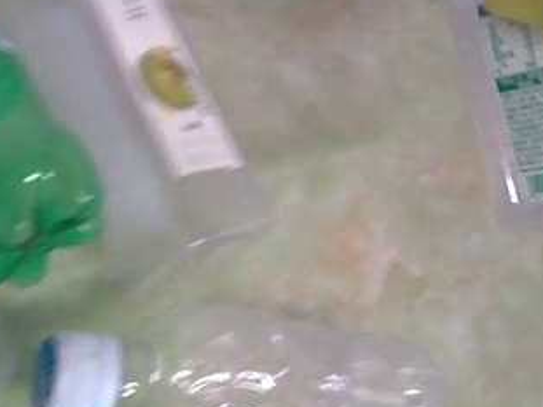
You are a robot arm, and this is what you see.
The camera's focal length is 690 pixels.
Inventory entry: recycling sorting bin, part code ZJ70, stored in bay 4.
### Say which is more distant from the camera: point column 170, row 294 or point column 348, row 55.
Point column 348, row 55 is more distant.

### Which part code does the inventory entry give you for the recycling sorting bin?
The part code for the recycling sorting bin is ZJ70.

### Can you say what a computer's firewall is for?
A firewall monitors network traffic and blocks connections that are not allowed.

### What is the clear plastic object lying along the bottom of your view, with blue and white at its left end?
Bottle

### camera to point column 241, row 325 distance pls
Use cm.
Somewhere near 27.3 centimeters.

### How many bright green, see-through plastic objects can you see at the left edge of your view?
Just one

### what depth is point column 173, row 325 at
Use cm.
Depth: 26.8 centimeters.

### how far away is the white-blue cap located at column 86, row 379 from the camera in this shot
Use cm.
The depth is 21.6 centimeters.

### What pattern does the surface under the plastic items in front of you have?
Mottled, marble-like blotches

